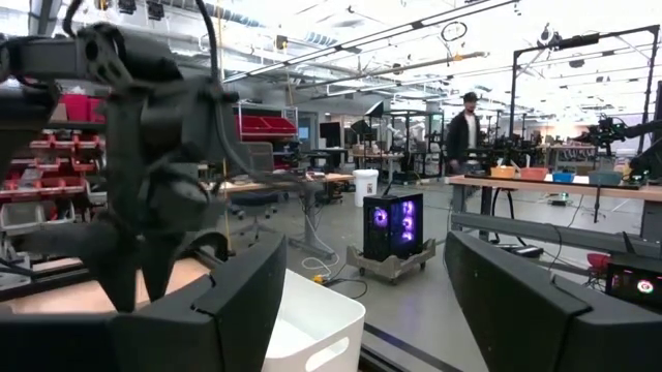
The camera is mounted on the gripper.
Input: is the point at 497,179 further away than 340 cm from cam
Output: no
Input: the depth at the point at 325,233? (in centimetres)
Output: 347 cm
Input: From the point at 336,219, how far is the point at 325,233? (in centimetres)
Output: 60 cm
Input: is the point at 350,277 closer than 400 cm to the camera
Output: yes
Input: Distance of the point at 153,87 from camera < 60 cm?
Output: yes
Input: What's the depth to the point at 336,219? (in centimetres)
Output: 405 cm
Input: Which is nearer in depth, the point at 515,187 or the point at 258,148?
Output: the point at 515,187
